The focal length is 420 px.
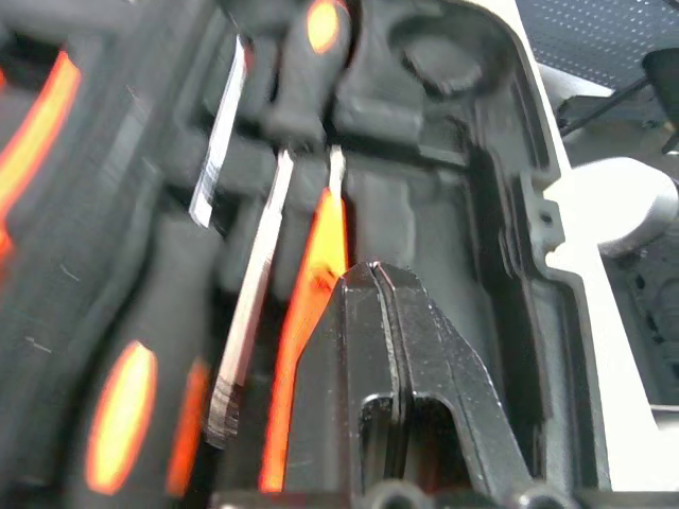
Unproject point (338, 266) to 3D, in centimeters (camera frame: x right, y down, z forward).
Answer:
(0.0, 0.3, 12.0)

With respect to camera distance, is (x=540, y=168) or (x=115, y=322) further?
(x=540, y=168)

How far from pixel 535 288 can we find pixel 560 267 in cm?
3.9

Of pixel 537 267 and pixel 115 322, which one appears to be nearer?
pixel 115 322

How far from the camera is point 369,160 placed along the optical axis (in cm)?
16.1

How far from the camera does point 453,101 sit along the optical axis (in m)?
0.174

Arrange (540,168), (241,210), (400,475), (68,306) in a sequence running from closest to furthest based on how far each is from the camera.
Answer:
1. (400,475)
2. (68,306)
3. (241,210)
4. (540,168)

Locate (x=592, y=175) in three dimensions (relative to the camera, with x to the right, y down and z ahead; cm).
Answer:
(22.2, -7.0, 36.4)

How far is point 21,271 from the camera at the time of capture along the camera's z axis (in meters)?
0.098

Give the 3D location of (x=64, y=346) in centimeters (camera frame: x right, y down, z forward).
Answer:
(-6.3, 2.1, 9.4)

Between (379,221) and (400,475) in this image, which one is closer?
(400,475)

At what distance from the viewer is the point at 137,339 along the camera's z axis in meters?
0.101

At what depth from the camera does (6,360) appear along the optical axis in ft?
0.296

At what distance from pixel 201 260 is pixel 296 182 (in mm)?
39

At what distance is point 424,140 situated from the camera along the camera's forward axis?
164mm

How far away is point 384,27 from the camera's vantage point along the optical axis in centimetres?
17.9

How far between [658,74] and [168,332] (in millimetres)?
1110

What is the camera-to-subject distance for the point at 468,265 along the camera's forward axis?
151 mm

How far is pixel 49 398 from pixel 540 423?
0.122 metres

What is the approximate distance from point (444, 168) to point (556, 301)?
0.067 meters

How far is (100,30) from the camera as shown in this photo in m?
0.145

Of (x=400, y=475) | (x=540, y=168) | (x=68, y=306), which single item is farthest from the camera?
(x=540, y=168)
